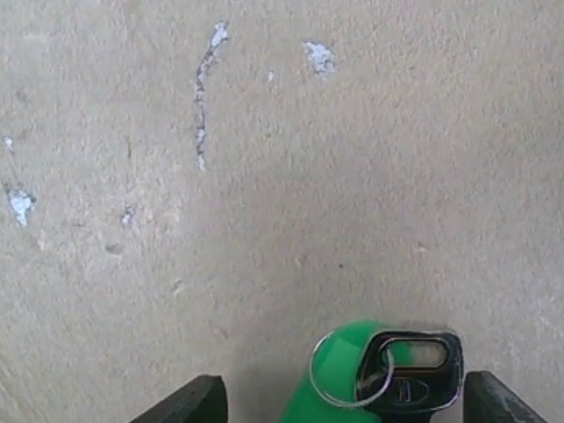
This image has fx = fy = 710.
<question>How far into the scene is pixel (250, 45), counting from the camera? No need to be exact.</question>
<answer>15 centimeters</answer>
<question>How far away from the viewer does pixel (482, 59) sit? No need to be exact.</question>
<answer>15 centimeters</answer>
<question>What is the distance between the camera and pixel (354, 81)? No need to be exact.</question>
<answer>15 centimeters</answer>
